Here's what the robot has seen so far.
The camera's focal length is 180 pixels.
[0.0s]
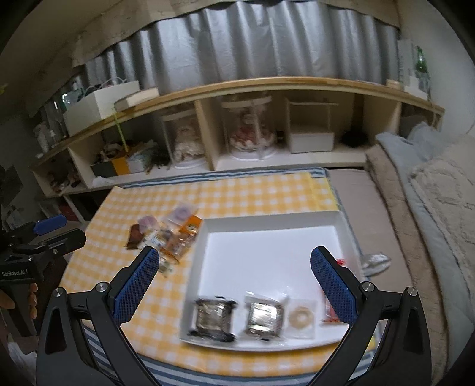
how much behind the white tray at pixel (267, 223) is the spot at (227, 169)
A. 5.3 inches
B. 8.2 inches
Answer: B
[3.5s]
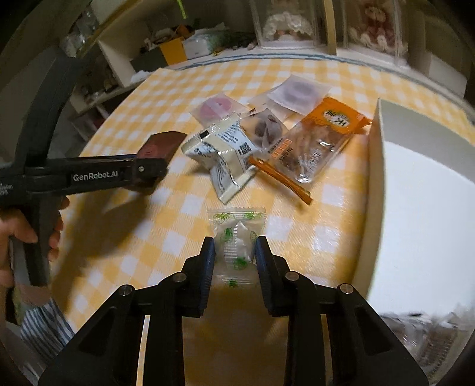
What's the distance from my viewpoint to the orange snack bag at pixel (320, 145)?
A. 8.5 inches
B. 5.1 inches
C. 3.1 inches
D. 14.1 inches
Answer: B
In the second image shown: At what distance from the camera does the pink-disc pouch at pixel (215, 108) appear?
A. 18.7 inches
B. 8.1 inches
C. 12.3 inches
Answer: B
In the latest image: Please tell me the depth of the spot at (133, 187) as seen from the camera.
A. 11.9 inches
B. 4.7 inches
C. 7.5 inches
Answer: C
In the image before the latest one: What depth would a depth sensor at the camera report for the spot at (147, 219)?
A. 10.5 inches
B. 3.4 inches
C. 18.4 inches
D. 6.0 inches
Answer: C
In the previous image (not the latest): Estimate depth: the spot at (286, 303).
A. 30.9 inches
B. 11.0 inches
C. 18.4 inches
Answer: B
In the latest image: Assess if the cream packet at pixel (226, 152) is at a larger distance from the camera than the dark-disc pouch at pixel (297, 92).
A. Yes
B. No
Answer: B
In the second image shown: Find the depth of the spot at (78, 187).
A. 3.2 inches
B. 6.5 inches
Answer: A
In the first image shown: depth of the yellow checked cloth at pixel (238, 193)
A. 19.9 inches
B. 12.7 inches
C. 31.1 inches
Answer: A
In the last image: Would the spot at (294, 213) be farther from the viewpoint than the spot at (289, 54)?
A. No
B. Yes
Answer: A
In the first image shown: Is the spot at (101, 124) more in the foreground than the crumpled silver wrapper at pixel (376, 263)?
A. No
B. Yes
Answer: A
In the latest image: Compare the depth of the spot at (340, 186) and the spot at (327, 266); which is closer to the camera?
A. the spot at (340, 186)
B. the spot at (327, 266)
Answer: B
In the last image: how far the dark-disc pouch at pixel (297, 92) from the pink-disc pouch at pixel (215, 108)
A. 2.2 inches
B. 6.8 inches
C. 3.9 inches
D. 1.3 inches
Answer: C
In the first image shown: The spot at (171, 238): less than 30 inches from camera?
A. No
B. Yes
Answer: B
